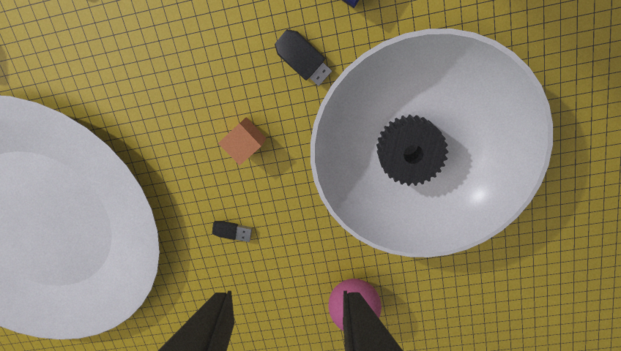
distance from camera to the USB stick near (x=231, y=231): 32.4 centimetres
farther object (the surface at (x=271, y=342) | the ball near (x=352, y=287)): the surface at (x=271, y=342)
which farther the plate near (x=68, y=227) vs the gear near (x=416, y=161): the plate
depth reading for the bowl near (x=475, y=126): 28.6 centimetres
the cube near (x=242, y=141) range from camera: 28.3 centimetres
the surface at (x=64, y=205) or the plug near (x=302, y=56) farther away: the surface at (x=64, y=205)
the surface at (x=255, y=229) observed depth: 33.1 centimetres
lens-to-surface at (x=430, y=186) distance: 30.4 centimetres
